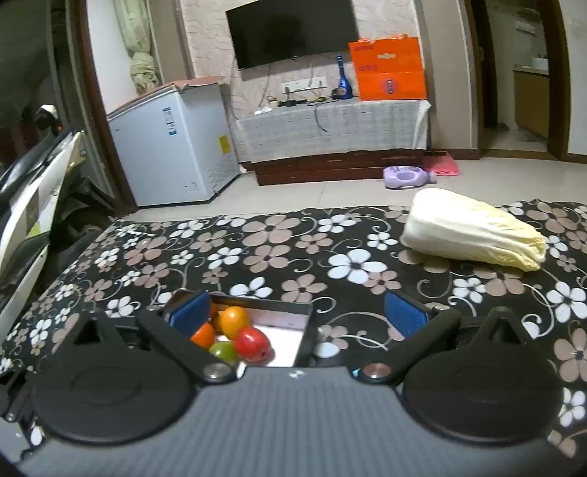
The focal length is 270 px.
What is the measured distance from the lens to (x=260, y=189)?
6.301 ft

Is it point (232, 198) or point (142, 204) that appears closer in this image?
point (232, 198)

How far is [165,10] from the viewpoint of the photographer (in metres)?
1.611

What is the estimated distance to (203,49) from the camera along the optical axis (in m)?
1.836

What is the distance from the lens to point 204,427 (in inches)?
1.48

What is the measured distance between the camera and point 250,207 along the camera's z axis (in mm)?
1693

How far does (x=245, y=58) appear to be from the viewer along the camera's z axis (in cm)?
180.4

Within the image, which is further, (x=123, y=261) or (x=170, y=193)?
(x=170, y=193)

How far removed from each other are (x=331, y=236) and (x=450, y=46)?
6.237ft

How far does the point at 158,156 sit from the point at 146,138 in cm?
17.5

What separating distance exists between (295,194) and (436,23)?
5.304 ft

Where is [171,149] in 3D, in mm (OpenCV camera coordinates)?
(-881, -531, 1699)

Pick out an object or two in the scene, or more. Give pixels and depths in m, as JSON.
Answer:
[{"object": "cabbage", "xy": [473, 229], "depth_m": 0.274}, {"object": "flowered tablecloth", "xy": [293, 250], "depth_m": 0.414}]

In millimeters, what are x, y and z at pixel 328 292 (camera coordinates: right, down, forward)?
(36, 80, 320)

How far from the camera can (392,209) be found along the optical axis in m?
0.461

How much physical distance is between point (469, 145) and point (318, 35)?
1.395m

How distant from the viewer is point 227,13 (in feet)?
5.265

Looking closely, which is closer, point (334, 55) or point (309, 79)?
point (334, 55)
